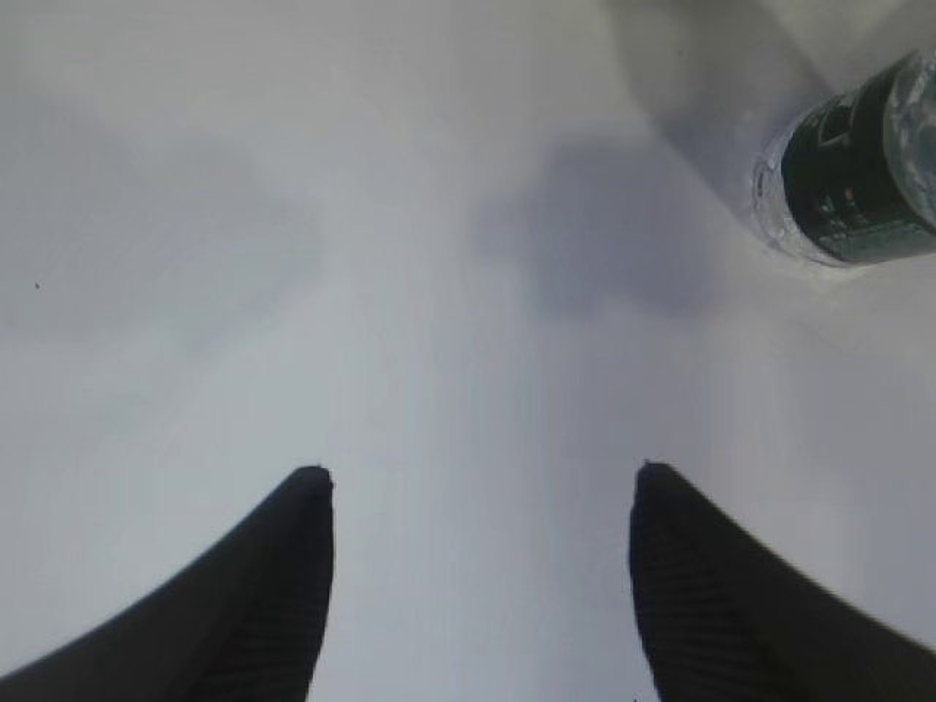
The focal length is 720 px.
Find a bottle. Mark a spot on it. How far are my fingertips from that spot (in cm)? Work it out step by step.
Where the fingertips would meet: at (482, 516), depth: about 12.0 cm
Bottle: at (857, 176), depth: about 20.7 cm
Ahead = object depth - fingertip depth = 20.7 - 12.0 = 8.7 cm
Right of the fingertips: about 10.9 cm
Down from the fingertips: about -7.5 cm
Straight-line distance = sqrt(ahead^2 + right^2 + down^2) = sqrt(8.7^2 + 10.9^2 + (-7.5)^2) = 15.8 cm
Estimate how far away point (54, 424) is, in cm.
25.1
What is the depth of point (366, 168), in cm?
26.0
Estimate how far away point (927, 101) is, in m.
0.183
